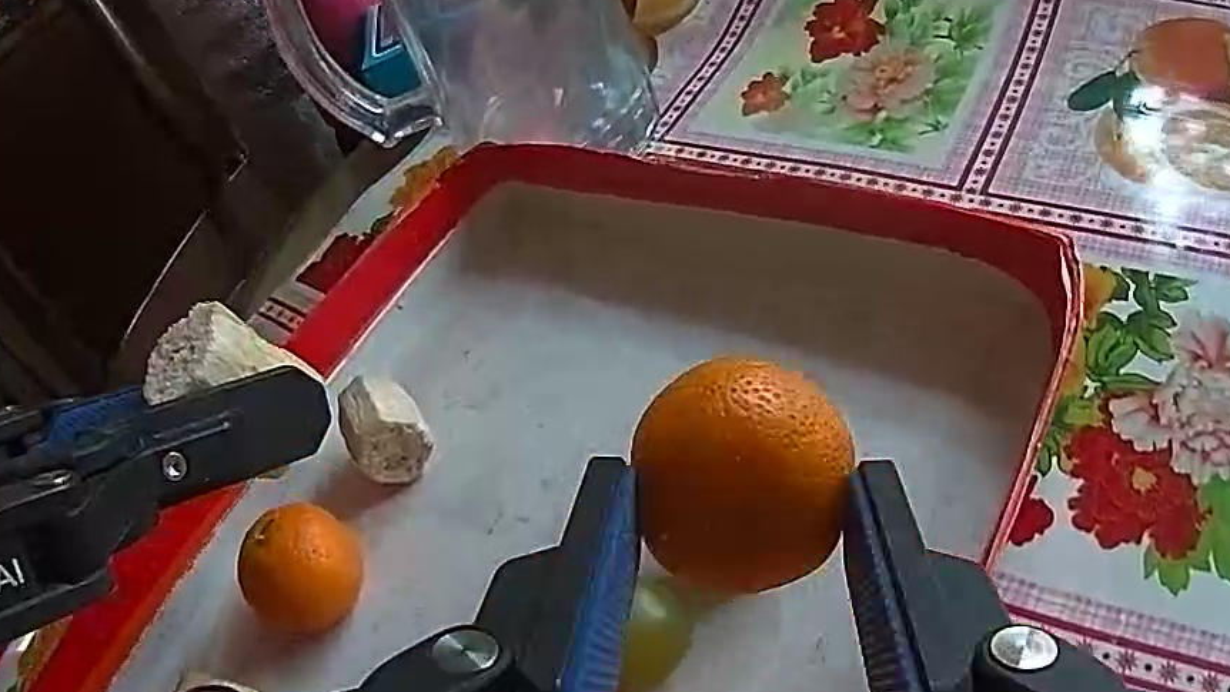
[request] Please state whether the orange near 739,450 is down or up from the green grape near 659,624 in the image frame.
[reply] up
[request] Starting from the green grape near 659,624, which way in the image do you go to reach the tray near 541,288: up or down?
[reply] up
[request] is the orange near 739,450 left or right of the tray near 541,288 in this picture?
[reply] right
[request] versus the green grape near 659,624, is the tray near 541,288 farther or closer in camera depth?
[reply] farther
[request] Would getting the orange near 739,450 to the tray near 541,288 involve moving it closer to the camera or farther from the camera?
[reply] farther
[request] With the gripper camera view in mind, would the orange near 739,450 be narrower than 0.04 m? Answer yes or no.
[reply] yes
